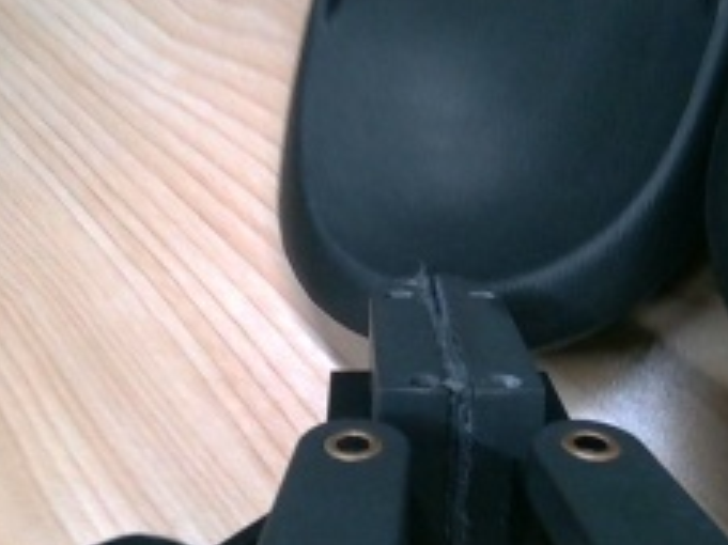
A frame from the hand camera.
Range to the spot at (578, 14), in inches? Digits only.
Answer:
4.8
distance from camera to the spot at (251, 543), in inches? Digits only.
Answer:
2.7
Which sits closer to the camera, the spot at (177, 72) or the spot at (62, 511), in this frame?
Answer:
spot at (62, 511)
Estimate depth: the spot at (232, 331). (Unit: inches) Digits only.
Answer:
6.1
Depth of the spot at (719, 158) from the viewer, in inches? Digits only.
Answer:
4.2
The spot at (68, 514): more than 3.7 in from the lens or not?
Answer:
Yes
